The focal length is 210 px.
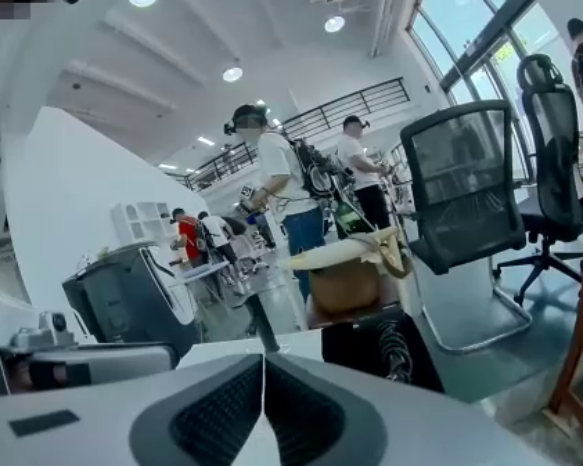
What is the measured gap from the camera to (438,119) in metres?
0.629

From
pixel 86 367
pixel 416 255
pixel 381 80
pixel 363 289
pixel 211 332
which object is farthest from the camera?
pixel 381 80

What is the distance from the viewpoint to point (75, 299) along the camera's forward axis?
112.6cm

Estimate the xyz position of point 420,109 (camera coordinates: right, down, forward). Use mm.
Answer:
(3564, -3383, 4958)

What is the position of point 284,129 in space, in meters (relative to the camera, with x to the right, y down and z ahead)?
(-0.155, -3.125, 5.989)

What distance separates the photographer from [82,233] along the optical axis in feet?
6.043

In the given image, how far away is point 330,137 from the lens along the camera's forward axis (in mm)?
5681

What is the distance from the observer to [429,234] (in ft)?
2.644

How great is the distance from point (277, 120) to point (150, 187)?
4335mm

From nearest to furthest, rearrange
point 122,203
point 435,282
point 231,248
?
point 435,282 → point 122,203 → point 231,248

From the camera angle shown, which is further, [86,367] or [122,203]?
[122,203]

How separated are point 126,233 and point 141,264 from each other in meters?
1.599

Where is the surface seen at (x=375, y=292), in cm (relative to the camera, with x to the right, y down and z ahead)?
(30.1, 20.4, 70.0)

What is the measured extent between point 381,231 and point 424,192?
0.383 metres

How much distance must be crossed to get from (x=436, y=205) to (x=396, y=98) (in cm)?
609.1

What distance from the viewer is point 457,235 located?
0.767 meters

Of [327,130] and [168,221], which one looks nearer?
[168,221]

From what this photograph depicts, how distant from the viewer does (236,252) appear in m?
4.008

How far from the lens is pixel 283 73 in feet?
16.787

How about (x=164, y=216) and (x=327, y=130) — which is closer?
(x=164, y=216)

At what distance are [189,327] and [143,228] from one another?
79.15 inches

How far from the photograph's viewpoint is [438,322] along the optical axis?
3.304 feet

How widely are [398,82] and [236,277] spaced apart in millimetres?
6709
